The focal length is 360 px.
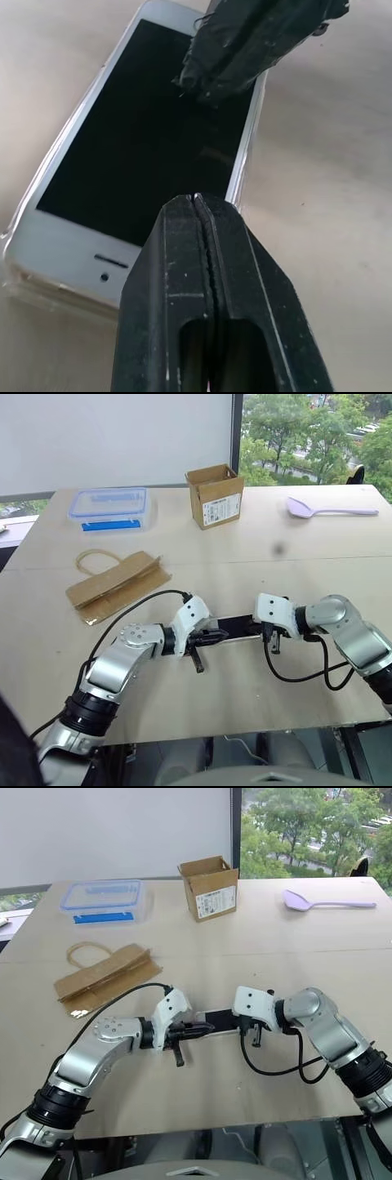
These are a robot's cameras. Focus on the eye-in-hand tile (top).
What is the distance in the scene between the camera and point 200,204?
8.8 cm

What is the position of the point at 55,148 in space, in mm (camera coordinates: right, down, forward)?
(-45, -15, 111)

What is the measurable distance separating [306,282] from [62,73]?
109mm

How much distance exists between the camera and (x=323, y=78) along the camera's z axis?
161 mm

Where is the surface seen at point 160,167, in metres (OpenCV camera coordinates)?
(-0.011, -0.009, 0.116)

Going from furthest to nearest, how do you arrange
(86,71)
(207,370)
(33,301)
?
(86,71), (33,301), (207,370)

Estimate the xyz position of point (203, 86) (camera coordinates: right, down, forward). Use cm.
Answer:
(0.2, -3.8, 12.3)

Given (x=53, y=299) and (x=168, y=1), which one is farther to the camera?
(x=168, y=1)

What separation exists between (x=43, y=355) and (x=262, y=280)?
2.23 inches

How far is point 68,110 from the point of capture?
0.119 m

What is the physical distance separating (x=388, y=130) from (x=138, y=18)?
0.378ft

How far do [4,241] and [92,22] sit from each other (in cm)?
10.0

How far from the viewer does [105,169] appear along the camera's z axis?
0.110 metres

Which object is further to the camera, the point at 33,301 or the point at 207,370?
the point at 33,301

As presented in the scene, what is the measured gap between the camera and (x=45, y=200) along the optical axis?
10.1cm

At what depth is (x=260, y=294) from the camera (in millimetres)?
62

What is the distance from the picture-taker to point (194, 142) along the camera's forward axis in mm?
123

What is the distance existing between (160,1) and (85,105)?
7.5cm

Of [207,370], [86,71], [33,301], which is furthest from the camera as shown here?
[86,71]

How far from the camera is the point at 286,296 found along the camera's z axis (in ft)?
0.207

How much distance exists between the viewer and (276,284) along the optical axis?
64 mm

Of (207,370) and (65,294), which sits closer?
(207,370)

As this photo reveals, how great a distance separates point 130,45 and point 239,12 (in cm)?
5.5
